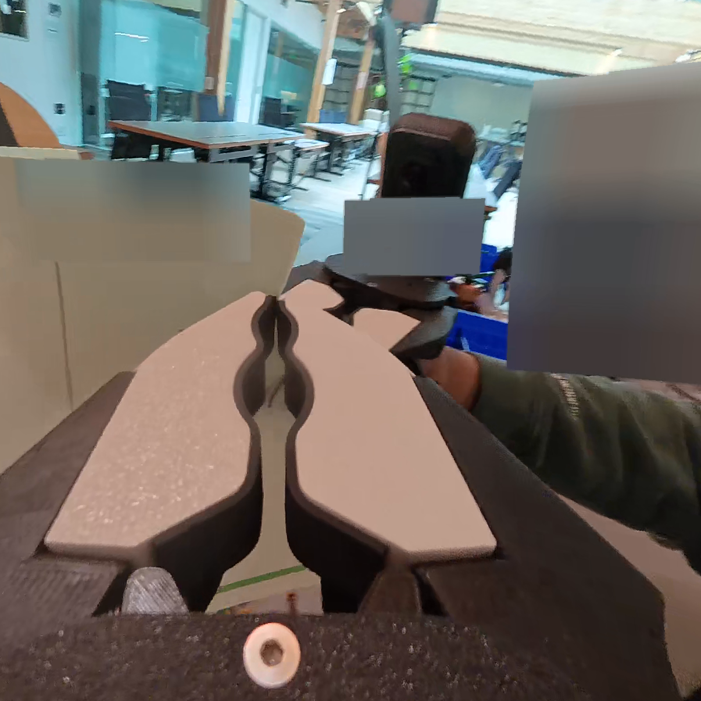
(1) Compute the depth of point (172, 386) in camera coordinates.
A. 1.9 inches
B. 3.4 inches
C. 10.7 inches
D. 6.1 inches
Solution: B
(2) How far away from the viewer does point (365, 679) sit?
A. 4.5 inches
B. 1.9 inches
C. 3.0 inches
D. 1.3 inches
Solution: B
(3) Does point (129, 396) lie farther from the camera than point (529, 613)?
A. No
B. Yes
Solution: B
